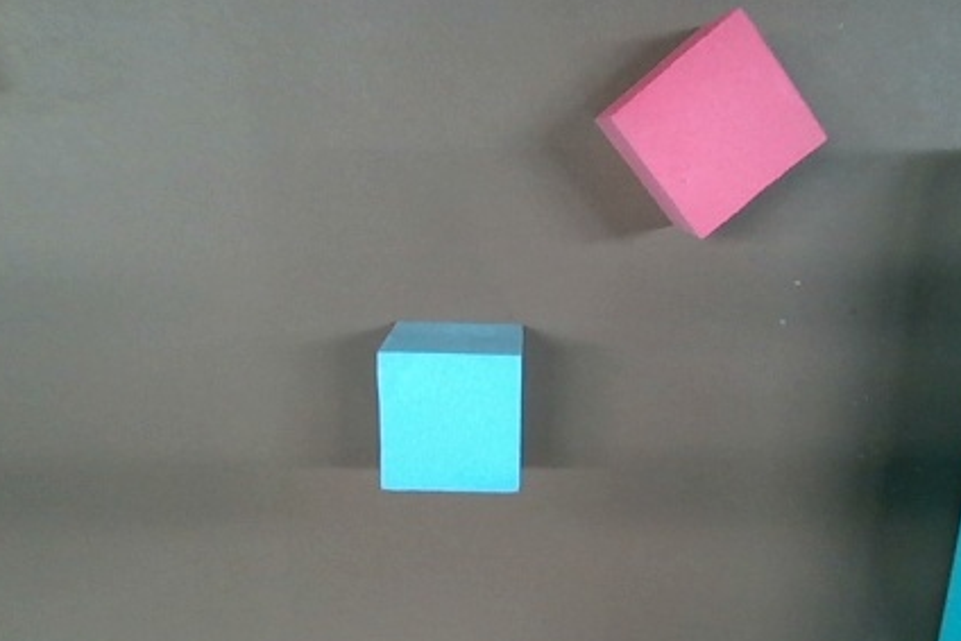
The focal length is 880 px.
Could you tell me whether the block at (717, 121) would fit into a gap 100 millimeters wide? Answer yes or no.

yes

